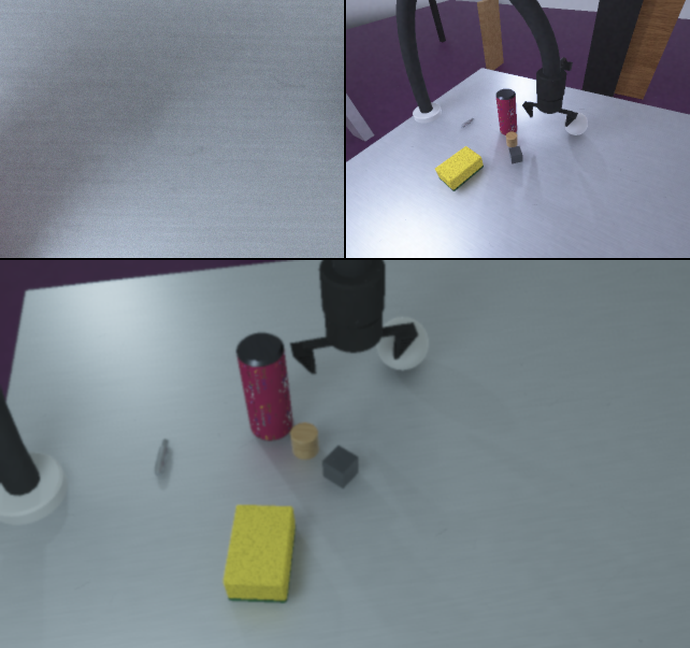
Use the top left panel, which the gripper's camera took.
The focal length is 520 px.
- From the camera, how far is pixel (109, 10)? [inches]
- 6.1 in
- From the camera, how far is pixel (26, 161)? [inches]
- 6.9 in
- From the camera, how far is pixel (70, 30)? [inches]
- 6.2 in
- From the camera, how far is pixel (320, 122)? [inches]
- 6.5 in
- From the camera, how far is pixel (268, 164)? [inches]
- 6.8 in
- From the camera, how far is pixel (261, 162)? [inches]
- 6.8 in
